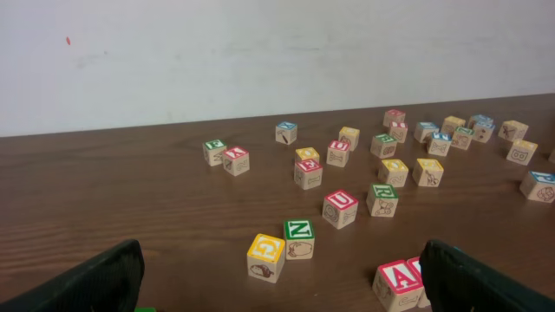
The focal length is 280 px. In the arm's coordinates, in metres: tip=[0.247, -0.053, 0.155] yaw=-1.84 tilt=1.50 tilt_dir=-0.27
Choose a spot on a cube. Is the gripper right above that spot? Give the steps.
Cube: at (398, 282)
Where the gripper would land: below the image
Gap right in the image ≈ 0.108 m
Gap up in the image ≈ 0.089 m
Image right, in the arm's axes = (cos(yaw), sin(yaw)) = (cos(-1.84), sin(-1.84)) = (-0.266, -0.964)
Image up, in the arm's axes = (-sin(yaw), cos(yaw)) = (0.964, -0.266)
Move = gap right × image right + gap up × image up = 0.108 × (-0.266, -0.964) + 0.089 × (0.964, -0.266) = (0.057, -0.128) m
Goal = tip + move = (0.247, -0.053) + (0.057, -0.128) = (0.304, -0.181) m
Length of the move = √(0.057² + (-0.128)²) = 0.140 m
Lined up (within 0.02 m)? 0.140 ≥ 0.02, so no
